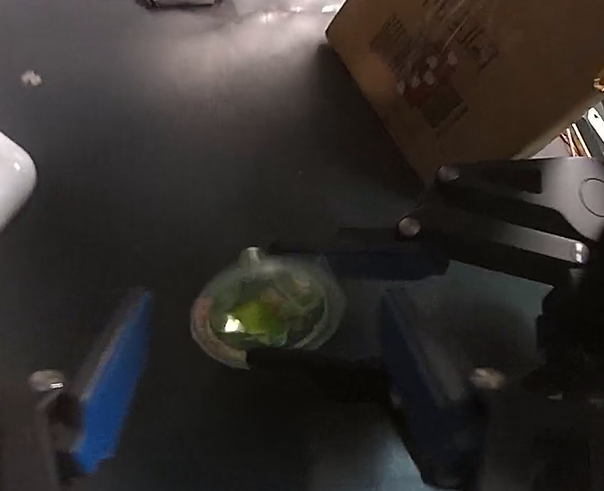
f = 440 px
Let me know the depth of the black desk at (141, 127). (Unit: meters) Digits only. 0.163
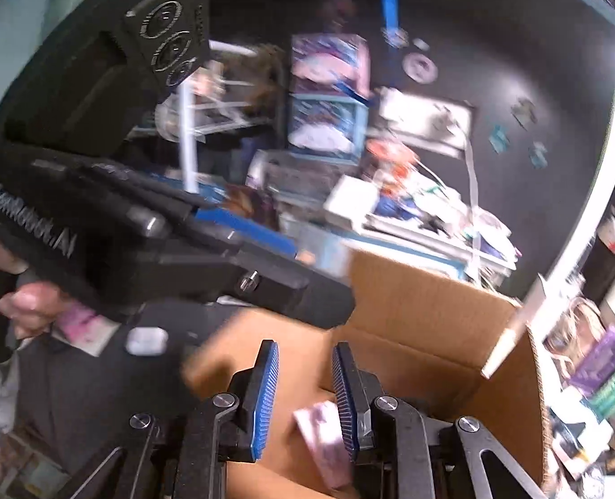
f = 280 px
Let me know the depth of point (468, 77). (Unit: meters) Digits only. 0.312
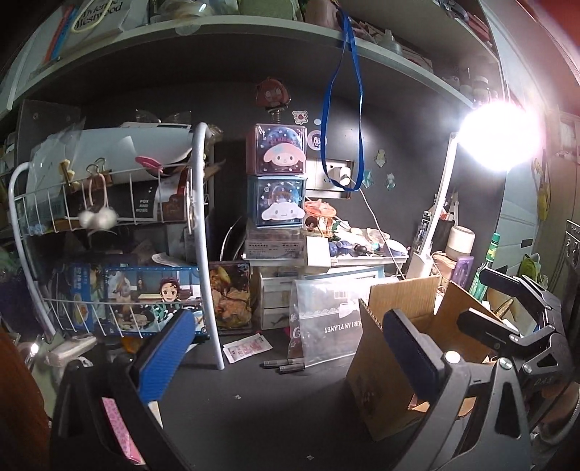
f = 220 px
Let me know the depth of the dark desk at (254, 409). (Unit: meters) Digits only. 0.257
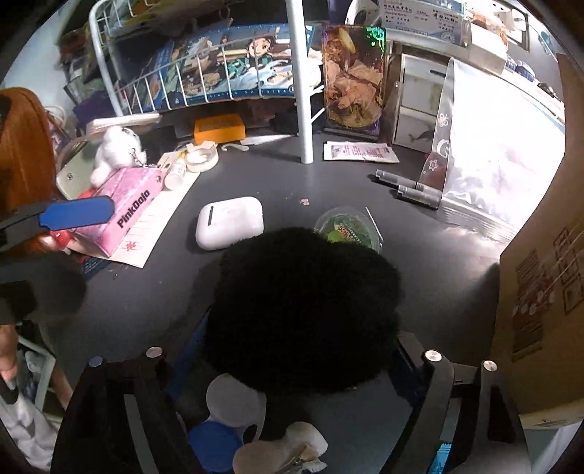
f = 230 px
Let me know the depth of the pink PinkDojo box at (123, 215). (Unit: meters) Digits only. 0.170
